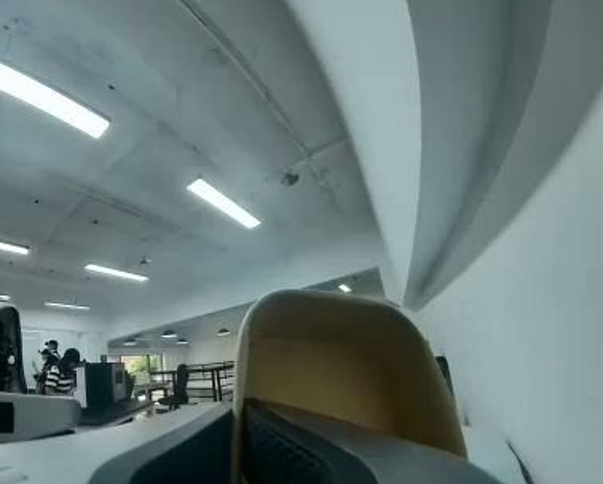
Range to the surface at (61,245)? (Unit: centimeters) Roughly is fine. around 328 centimeters
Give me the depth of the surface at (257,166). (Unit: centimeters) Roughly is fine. around 280 centimeters
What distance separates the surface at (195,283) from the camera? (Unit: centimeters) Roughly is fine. around 479 centimeters
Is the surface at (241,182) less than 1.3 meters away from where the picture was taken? no
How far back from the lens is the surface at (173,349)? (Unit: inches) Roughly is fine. around 226 inches
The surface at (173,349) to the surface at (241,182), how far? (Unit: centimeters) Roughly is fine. around 550 centimeters
